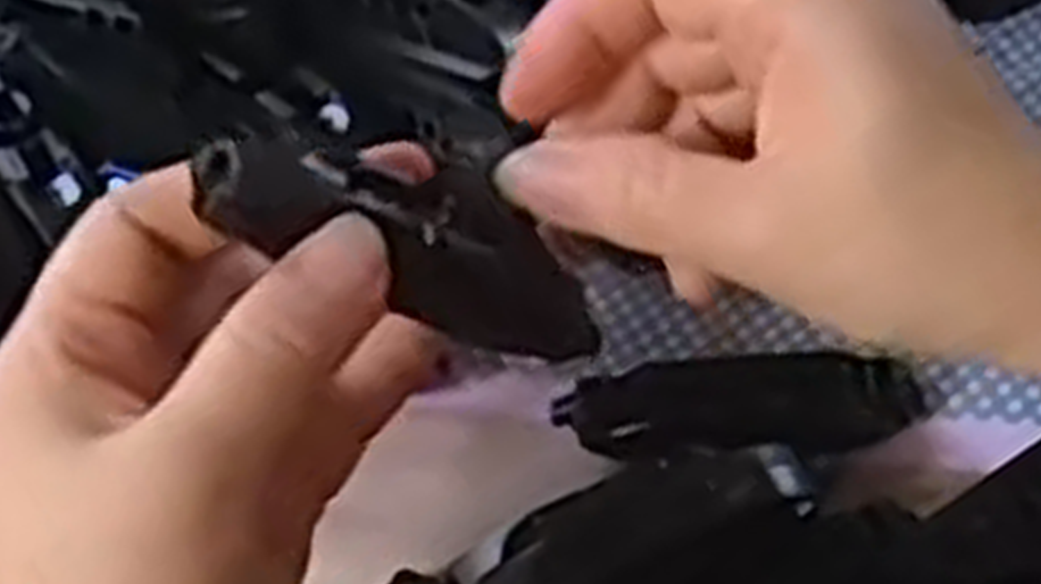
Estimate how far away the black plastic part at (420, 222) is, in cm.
32.9
